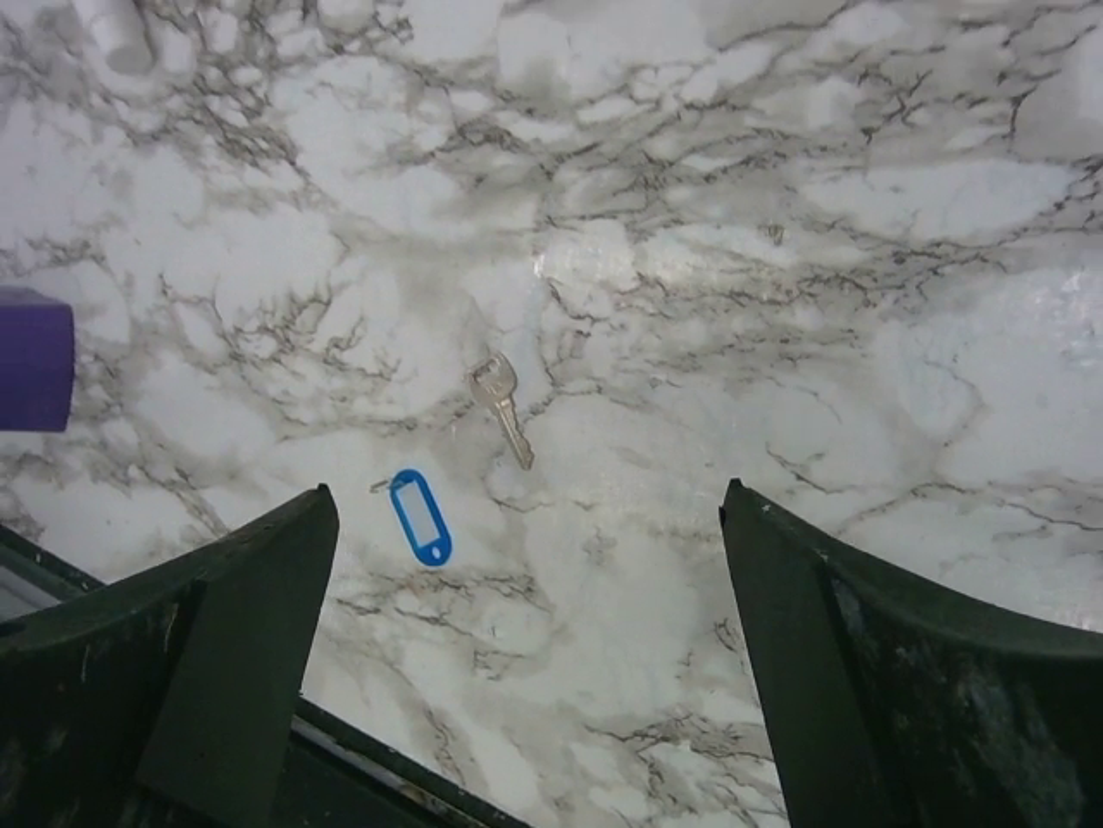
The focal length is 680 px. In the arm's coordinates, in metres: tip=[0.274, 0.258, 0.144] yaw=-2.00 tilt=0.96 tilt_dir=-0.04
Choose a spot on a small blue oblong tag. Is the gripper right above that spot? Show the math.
Small blue oblong tag: at (411, 499)
Spot straight below the gripper: (700, 463)
Error right in the image ~ -0.146 m
Error up in the image ~ -0.022 m
Image right, in the arm's axes = (cos(yaw), sin(yaw)) = (cos(-2.00), sin(-2.00)) = (-0.416, -0.909)
Image up, in the arm's axes = (-sin(yaw), cos(yaw)) = (0.909, -0.416)
Move = error right * image right + error up * image up = -0.146 * (-0.416, -0.909) + (-0.022) * (0.909, -0.416) = (0.041, 0.142) m
New position = tip + move = (0.274, 0.258) + (0.041, 0.142) = (0.315, 0.400) m
Length of the move = sqrt(0.041**2 + 0.142**2) = 0.148 m
Lined up (within 0.02 m)? 0.148 >= 0.02, so no
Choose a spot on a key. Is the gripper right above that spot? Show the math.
Key: at (492, 380)
Spot straight below the gripper: (700, 463)
Error right in the image ~ -0.095 m
Error up in the image ~ 0.035 m
Image right, in the arm's axes = (cos(yaw), sin(yaw)) = (cos(-2.00), sin(-2.00)) = (-0.416, -0.909)
Image up, in the arm's axes = (-sin(yaw), cos(yaw)) = (0.909, -0.416)
Move = error right * image right + error up * image up = -0.095 * (-0.416, -0.909) + 0.035 * (0.909, -0.416) = (0.071, 0.072) m
New position = tip + move = (0.274, 0.258) + (0.071, 0.072) = (0.345, 0.330) m
Length of the move = sqrt(0.071**2 + 0.072**2) = 0.101 m
Lined up (within 0.02 m)? 0.101 >= 0.02, so no
